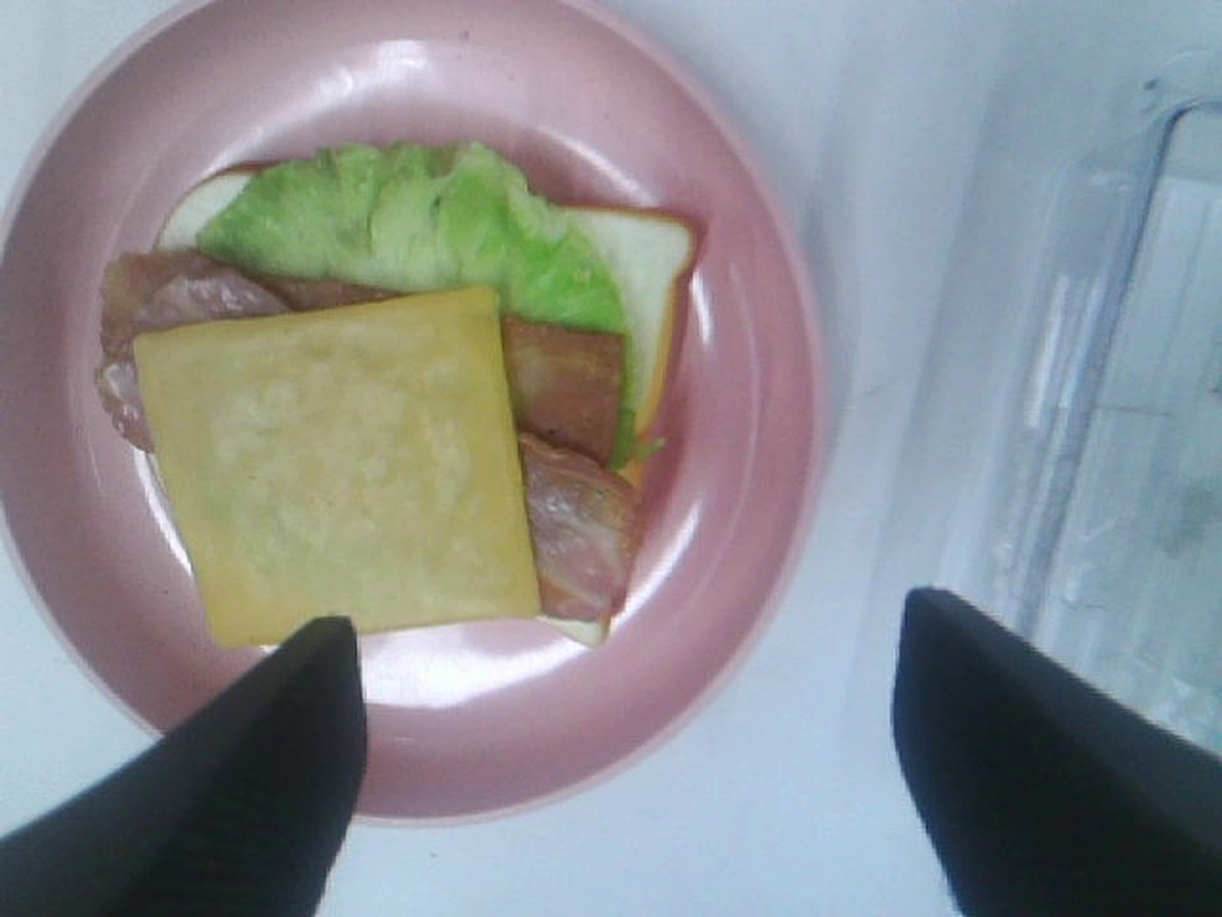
In the image, does the yellow cheese square appear up or down from the pink plate at (493, 717)?
up
Give the horizontal direction the yellow cheese square has to move in to be centred in the image.
right
if the fingers only open to 5.9 inches, is the yellow cheese square narrow enough for them?
yes
